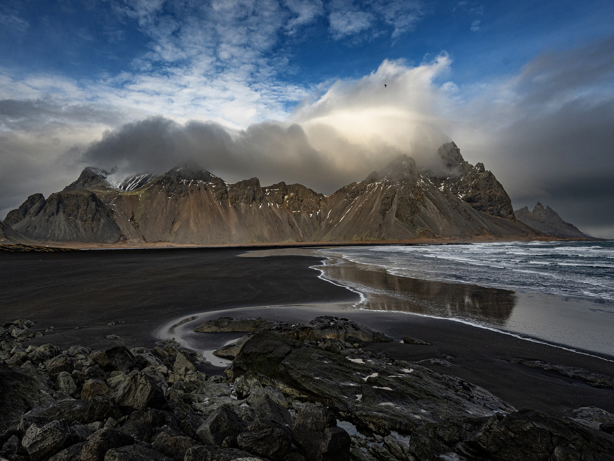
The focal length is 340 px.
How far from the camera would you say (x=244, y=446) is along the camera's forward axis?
3.84m

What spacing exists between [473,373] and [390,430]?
375 cm

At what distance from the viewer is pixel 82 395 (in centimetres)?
537

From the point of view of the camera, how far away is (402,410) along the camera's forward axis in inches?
208

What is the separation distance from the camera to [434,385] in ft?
20.7

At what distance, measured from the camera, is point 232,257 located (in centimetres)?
6031

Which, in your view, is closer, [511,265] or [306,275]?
[306,275]

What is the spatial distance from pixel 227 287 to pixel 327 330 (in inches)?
504

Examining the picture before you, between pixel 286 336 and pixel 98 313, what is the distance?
9458 mm

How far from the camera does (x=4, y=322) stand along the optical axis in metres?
11.7

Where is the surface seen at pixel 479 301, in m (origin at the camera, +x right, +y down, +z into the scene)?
(8.10, 3.39, 16.35)

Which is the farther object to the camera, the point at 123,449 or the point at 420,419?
the point at 420,419

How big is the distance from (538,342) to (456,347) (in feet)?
8.98

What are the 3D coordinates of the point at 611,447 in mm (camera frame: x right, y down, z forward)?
(3609, 2585, 4155)

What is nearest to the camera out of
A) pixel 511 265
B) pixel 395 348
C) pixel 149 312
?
pixel 395 348

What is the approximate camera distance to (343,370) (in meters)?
6.53

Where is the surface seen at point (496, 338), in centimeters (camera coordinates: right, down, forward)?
(577, 334, 1058)

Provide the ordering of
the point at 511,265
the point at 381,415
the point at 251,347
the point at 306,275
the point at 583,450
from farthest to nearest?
the point at 511,265 → the point at 306,275 → the point at 251,347 → the point at 381,415 → the point at 583,450

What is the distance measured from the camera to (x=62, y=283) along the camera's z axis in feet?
75.4

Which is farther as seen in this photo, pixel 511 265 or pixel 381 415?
pixel 511 265

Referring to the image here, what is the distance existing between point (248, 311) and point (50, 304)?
9.37 m

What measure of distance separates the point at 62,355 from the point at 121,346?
1186 millimetres

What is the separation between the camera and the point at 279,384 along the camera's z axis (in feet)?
20.9
